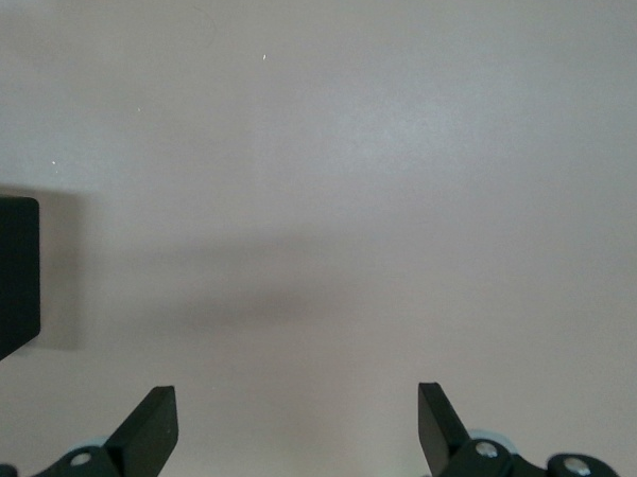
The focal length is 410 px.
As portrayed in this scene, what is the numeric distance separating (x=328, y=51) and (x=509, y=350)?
526 millimetres

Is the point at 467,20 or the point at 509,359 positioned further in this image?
the point at 509,359

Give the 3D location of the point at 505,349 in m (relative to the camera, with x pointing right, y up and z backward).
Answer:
(0.292, -0.173, -0.631)

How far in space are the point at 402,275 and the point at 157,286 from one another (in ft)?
1.251

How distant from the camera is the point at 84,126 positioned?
0.615 metres

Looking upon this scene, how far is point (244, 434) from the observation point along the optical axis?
26.47 inches

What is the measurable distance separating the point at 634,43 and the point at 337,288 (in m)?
0.543

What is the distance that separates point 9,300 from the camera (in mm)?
574

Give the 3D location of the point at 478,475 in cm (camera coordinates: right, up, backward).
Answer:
(3.7, -5.5, -9.4)

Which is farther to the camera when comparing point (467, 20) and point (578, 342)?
point (578, 342)

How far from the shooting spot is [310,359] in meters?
0.649

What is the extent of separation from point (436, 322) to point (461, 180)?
0.720ft

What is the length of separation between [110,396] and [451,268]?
588 millimetres

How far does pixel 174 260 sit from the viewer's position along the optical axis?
638 mm

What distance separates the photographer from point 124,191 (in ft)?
2.055

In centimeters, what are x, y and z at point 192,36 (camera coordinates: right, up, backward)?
(-18.0, 29.0, -59.0)

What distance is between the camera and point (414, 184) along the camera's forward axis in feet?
1.981

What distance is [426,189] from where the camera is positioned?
604mm

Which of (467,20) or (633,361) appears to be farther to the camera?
(633,361)

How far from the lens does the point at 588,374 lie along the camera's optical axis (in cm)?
63.0

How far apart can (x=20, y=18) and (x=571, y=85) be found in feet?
2.609
